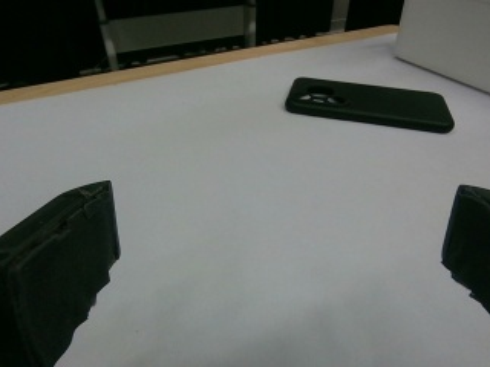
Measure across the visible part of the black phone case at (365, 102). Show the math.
Real size ≈ 16.2 cm
Edge pixels: (290, 92), (451, 114)
Apparent size = √((451 - 290)² + (114 - 92)²) = 162 px
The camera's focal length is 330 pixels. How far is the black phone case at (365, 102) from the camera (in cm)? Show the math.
Depth = focal length · real size / apparent size = 330 · 16.2 / 162 = 33.0 cm
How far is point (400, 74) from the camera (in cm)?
42.9
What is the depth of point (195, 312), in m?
0.173
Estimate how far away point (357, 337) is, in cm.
16.4
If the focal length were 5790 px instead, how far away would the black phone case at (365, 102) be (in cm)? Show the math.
Depth = focal length · real size / apparent size = 5790 · 16.2 / 162 = 579.0 cm
